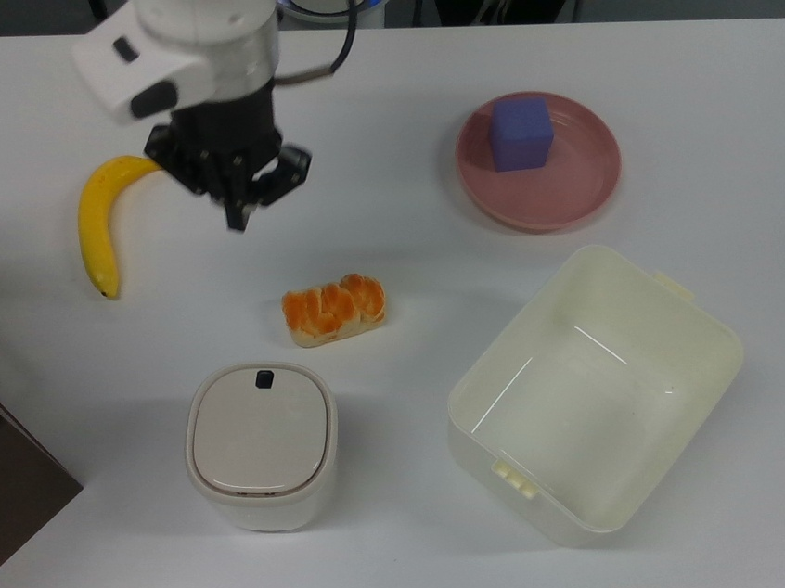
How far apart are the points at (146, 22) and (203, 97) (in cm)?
5.4
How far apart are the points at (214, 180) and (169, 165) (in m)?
0.038
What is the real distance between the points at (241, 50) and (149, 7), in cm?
5.7
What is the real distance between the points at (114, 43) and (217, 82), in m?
0.065
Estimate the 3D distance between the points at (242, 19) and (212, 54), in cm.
2.8
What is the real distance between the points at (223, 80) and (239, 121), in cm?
4.7
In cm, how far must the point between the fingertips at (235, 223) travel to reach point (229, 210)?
2.8
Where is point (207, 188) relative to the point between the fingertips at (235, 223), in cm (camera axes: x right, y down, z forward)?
-1.4, -2.1, -4.6
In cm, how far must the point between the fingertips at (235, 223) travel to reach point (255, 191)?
5.8
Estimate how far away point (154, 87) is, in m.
0.499
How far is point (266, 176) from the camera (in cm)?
66.2
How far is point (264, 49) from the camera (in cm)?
51.7
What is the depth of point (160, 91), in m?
0.503
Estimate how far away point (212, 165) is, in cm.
62.3
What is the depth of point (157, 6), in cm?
47.8
